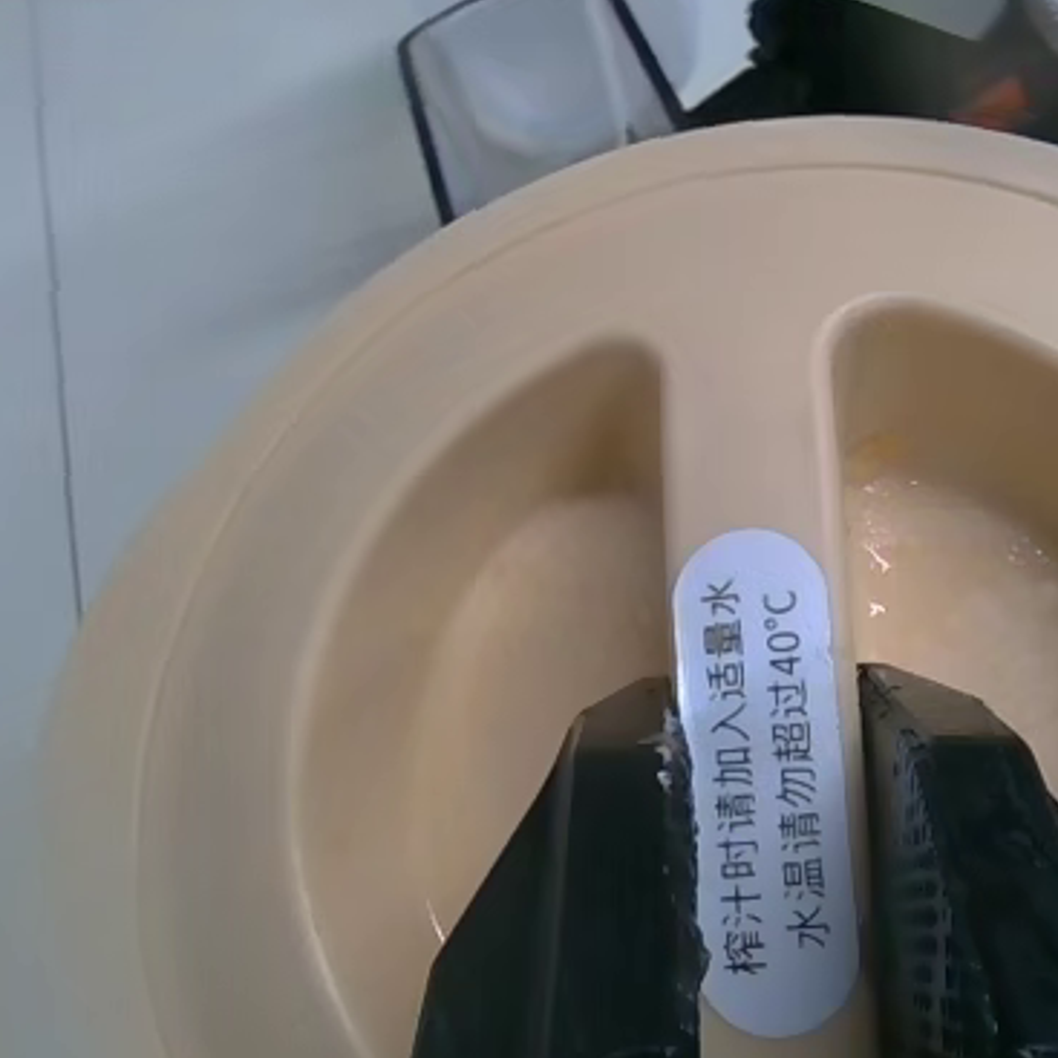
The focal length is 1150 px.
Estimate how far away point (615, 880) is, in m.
0.068
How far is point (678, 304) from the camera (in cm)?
11.0
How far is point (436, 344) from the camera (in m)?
0.113
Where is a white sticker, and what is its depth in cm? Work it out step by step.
Location: (753, 621)
Endpoints: (743, 530), (788, 1036)
Size in the image = √((788 − 743)² + (1036 − 530)²) = 508 px
Real size ≈ 4.1 cm
Distance from the camera = focal length × real size ÷ size in the image = 1150 × 4.1 ÷ 508 = 9.3 cm
